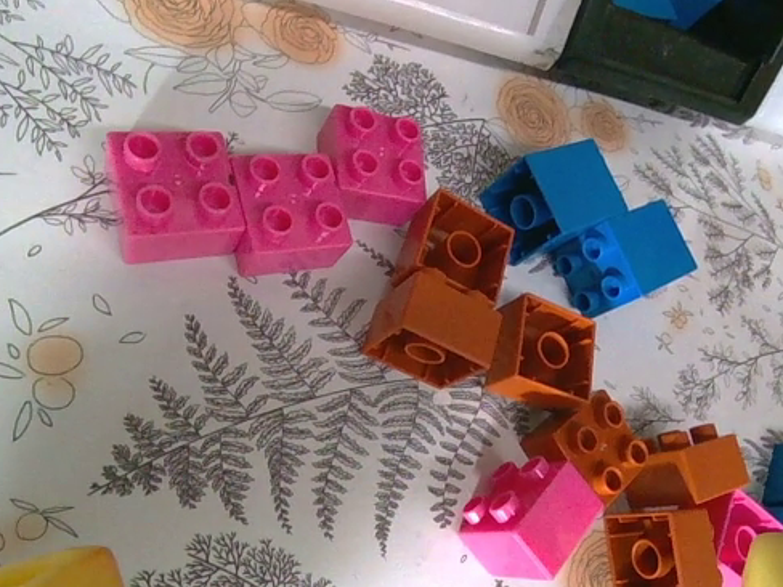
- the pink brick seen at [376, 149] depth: 21 cm
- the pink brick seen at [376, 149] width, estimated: 3 cm
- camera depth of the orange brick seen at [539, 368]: 21 cm
